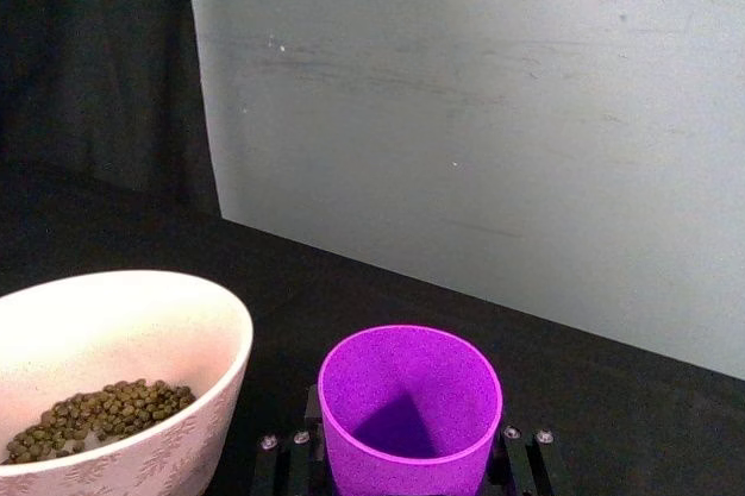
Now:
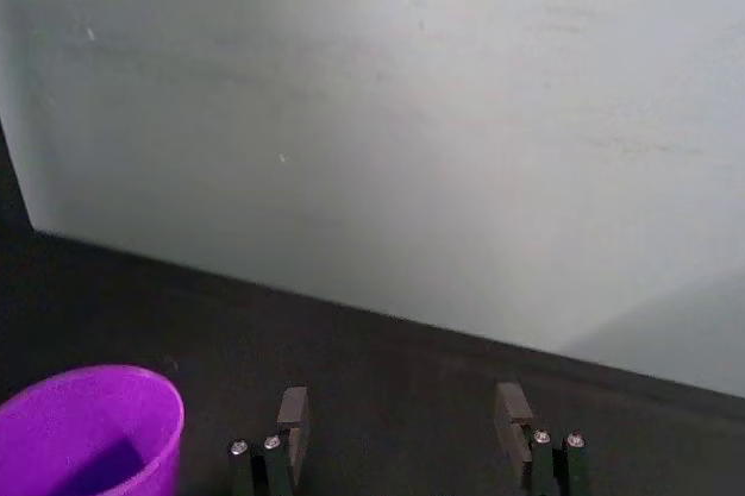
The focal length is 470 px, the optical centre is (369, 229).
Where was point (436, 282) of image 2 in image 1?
[618, 300]
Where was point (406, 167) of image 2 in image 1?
[591, 173]
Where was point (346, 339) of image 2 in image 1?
[553, 352]
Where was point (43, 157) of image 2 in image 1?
[234, 161]
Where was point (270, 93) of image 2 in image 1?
[447, 97]
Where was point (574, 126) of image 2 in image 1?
out of view
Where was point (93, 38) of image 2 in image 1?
[284, 53]
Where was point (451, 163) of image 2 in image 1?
[647, 169]
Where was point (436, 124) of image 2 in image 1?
[631, 126]
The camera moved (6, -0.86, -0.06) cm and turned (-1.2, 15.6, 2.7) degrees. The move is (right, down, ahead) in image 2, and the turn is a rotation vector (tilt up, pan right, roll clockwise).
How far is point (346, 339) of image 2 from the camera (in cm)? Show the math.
In image 1: (553, 352)
Lens distortion: small
Without the rotation = (553, 352) rotated by (1.2, -15.6, -2.7) degrees = (421, 329)
Disparity in x = 421 - 346 = 75 px
Pixels from centre = 421 - 369 = 52 px
Depth = (focal length × move right - pixels from centre × move ahead) / disparity = (470 × 6 - 52 × (-0.06)) / 75 = (2820 - (-3.12)) / 75 = 2823.12 / 75 = 37.6 cm
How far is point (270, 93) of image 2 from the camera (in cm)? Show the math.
In image 1: (447, 97)
Lens distortion: small
Without the rotation = (447, 97) rotated by (1.2, -15.6, -2.7) degrees = (312, 87)
Disparity in x = 312 - 270 = 42 px
Pixels from centre = 312 - 369 = -57 px
Depth = (focal length × move right - pixels from centre × move ahead) / disparity = (470 × 6 - (-57) × (-0.06)) / 42 = (2820 - 3.42) / 42 = 2816.58 / 42 = 67.1 cm
